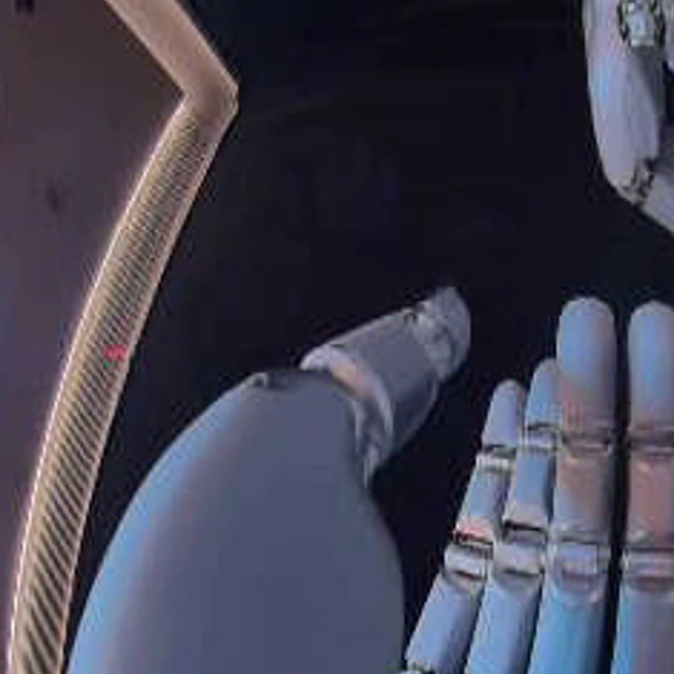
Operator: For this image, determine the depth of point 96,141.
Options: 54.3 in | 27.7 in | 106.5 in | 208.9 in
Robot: 54.3 in
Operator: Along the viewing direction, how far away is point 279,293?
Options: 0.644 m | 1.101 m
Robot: 1.101 m
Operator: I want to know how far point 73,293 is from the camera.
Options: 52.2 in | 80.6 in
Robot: 52.2 in
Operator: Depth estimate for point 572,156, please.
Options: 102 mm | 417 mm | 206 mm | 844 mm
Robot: 844 mm
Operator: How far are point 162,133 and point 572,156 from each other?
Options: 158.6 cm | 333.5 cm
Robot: 158.6 cm
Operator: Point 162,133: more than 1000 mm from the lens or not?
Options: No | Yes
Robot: Yes
